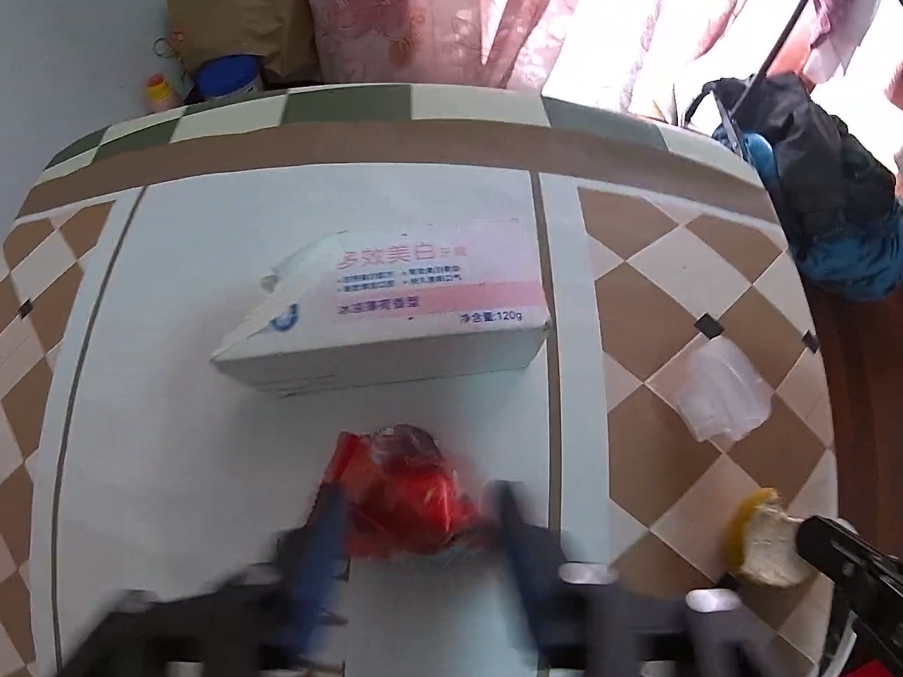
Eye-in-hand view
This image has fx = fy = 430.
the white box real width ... 54 millimeters
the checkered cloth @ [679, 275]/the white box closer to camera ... The white box
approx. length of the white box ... 101 millimeters
